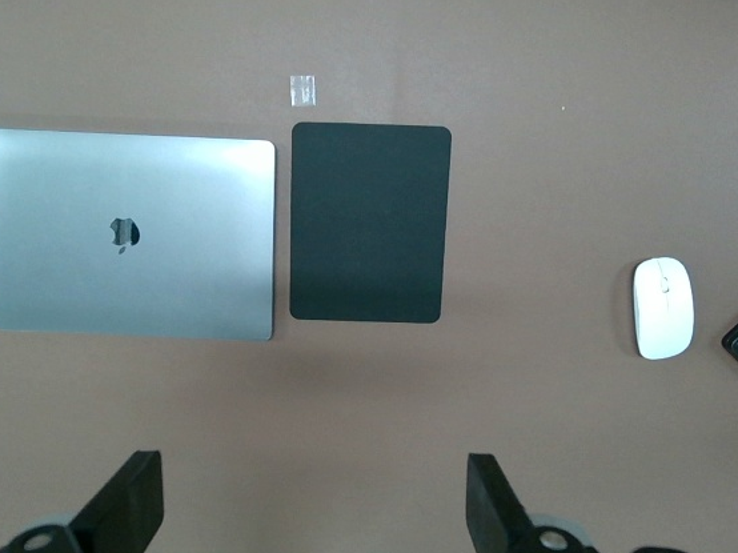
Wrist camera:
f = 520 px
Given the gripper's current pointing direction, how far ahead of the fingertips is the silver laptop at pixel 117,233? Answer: I'd say 37.8 centimetres.
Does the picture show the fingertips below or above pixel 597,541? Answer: In the picture, the fingertips are above pixel 597,541.
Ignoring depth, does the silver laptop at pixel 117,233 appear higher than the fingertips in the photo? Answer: Yes.
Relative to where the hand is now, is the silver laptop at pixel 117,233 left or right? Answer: Left!
